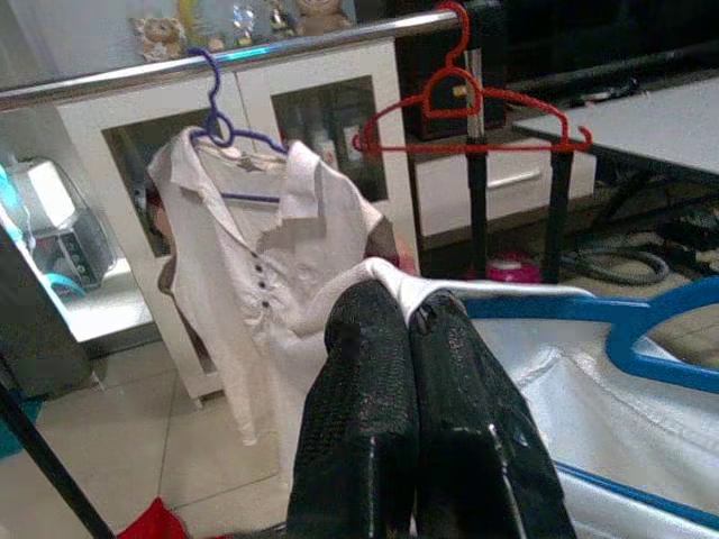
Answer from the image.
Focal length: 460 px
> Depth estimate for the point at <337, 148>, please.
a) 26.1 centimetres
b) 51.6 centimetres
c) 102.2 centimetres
c)
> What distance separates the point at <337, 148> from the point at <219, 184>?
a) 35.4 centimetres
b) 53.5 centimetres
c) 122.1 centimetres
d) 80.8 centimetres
b)
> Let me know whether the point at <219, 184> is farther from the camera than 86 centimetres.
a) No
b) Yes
a)
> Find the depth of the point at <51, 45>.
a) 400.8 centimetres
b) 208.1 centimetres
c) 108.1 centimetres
c)
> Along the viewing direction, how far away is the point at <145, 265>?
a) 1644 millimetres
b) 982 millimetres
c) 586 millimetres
b)
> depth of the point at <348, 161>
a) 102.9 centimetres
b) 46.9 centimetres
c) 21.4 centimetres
a)
